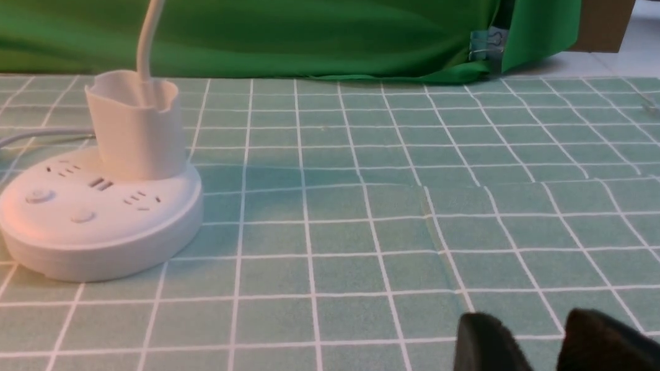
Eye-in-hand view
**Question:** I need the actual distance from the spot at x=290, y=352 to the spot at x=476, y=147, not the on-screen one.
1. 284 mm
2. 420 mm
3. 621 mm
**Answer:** 1. 284 mm

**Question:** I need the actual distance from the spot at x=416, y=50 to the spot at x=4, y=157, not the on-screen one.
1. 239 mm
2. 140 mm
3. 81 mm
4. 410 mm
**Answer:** 4. 410 mm

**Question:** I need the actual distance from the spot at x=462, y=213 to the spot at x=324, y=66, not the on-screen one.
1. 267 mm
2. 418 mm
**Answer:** 1. 267 mm

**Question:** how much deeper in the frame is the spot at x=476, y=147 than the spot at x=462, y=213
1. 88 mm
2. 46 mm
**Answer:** 1. 88 mm

